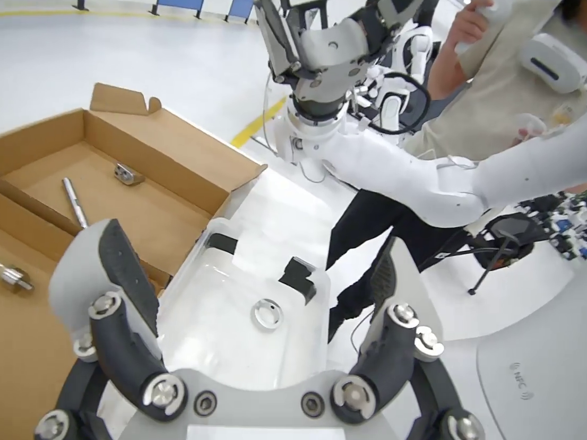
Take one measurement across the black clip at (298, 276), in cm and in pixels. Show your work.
Physical size ≈ 6.2 cm
Edge pixels: (286, 266), (316, 291)
Size in the image = √((316 - 286)² + (291 - 266)²) = 39 px
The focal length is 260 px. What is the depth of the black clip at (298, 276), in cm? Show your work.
Distance = focal length · physical size / size in the image = 260 · 6.2 / 39 = 41.3 cm
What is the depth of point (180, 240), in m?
0.429
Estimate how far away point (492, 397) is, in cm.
24.4
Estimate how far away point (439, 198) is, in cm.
43.3
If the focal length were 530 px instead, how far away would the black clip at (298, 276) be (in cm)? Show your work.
Distance = focal length · physical size / size in the image = 530 · 6.2 / 39 = 84.3 cm
